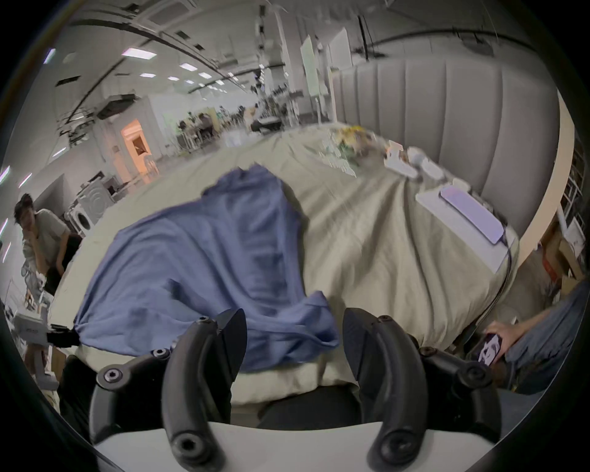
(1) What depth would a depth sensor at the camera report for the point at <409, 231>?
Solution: The point at <409, 231> sits 22.9 centimeters from the camera.
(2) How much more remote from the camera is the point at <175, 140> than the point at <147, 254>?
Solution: Compared with the point at <147, 254>, the point at <175, 140> is farther from the lens by 462.1 centimeters.
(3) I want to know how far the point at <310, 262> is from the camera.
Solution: The range from the camera to the point at <310, 262> is 22.5 centimeters.
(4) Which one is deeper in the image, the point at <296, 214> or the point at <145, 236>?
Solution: Seen from the camera, of the point at <145, 236> and the point at <296, 214> the further one is the point at <145, 236>.
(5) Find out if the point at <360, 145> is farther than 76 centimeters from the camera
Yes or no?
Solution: no
